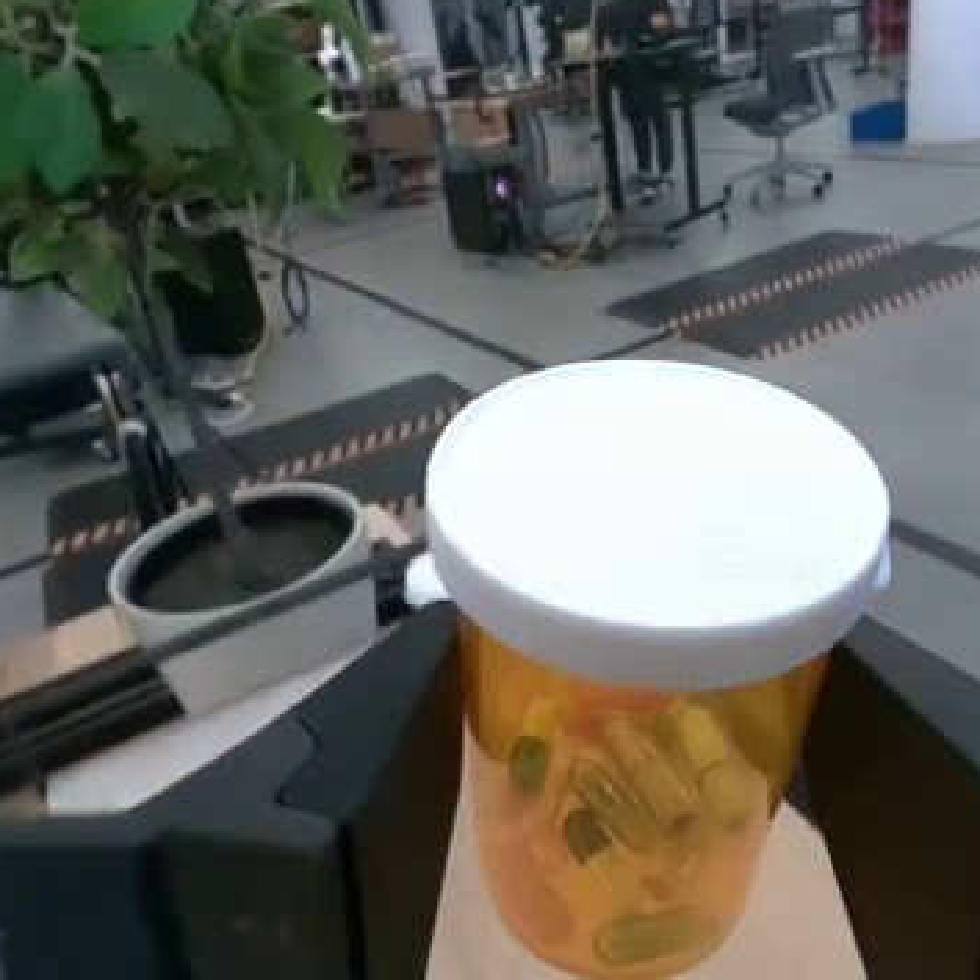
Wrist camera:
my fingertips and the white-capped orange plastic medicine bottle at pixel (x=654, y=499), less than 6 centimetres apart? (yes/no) yes
